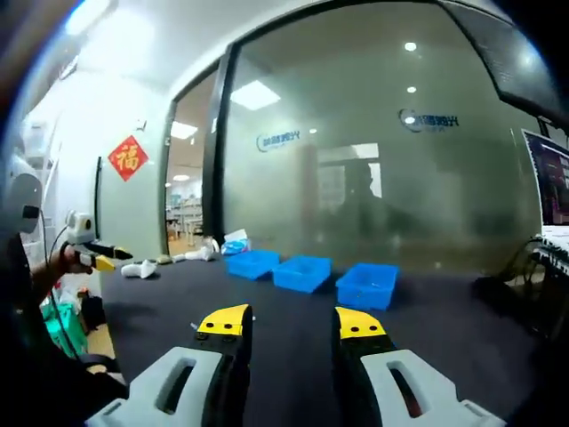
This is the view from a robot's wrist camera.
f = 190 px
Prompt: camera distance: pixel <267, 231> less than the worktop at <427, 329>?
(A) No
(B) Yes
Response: (A) No

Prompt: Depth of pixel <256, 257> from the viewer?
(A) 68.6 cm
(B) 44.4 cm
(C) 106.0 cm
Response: (A) 68.6 cm

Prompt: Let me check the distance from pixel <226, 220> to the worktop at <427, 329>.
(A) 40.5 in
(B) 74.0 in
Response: (A) 40.5 in

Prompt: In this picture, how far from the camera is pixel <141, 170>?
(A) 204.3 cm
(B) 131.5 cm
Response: (B) 131.5 cm

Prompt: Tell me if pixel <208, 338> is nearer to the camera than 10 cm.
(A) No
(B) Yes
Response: (B) Yes

